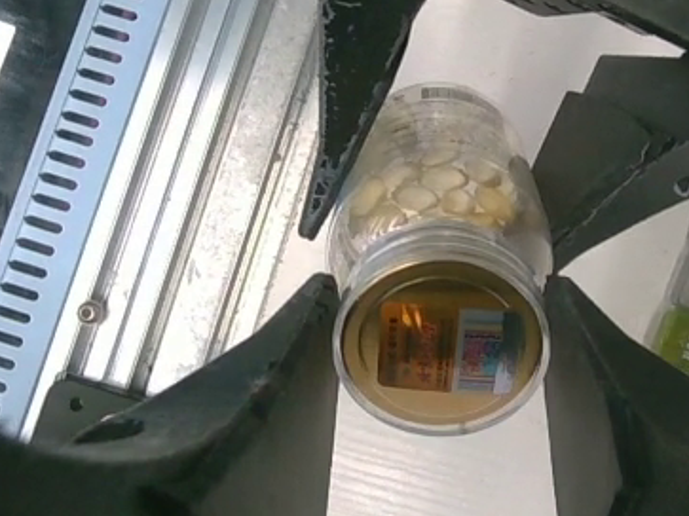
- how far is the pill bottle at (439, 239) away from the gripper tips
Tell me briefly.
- Distance from the claw tips to the pill bottle at (439, 239) is estimated at 1.9 cm.
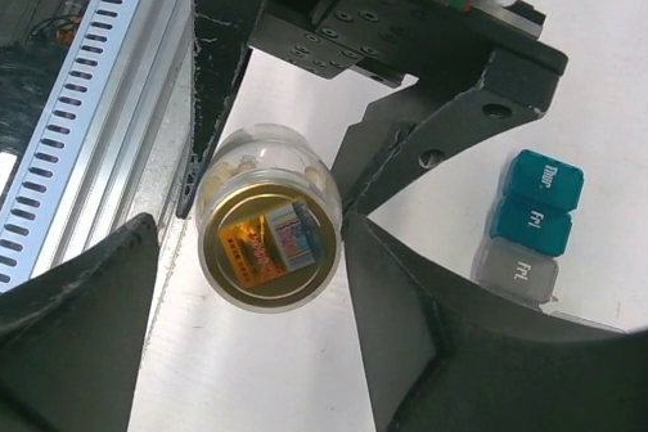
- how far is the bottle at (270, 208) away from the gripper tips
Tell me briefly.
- Distance from the claw tips to the bottle at (270, 208) is estimated at 1.8 cm.
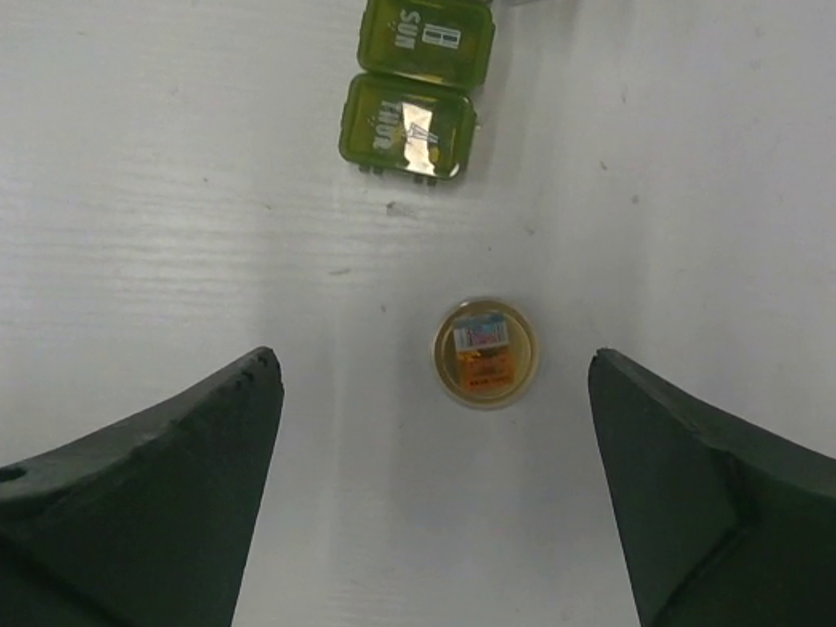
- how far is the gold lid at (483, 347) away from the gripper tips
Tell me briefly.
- Distance from the claw tips to the gold lid at (483, 347) is estimated at 6.3 cm.
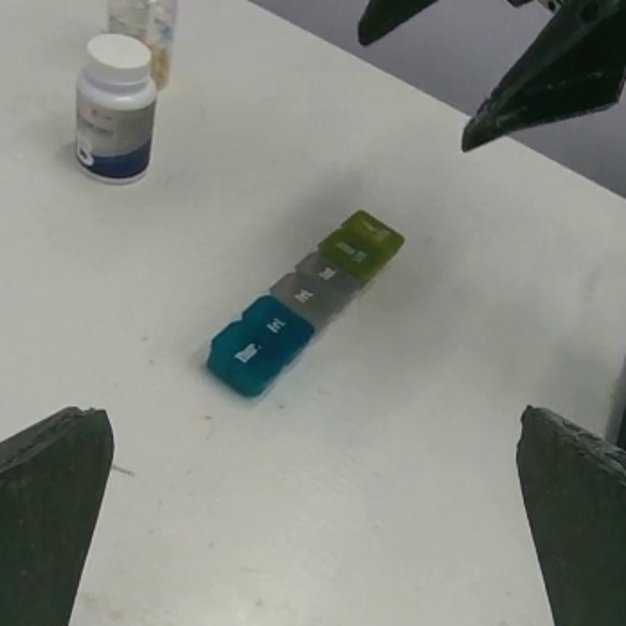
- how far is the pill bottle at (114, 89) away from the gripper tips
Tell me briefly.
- Distance from the claw tips to the pill bottle at (114, 89) is estimated at 35.4 cm.
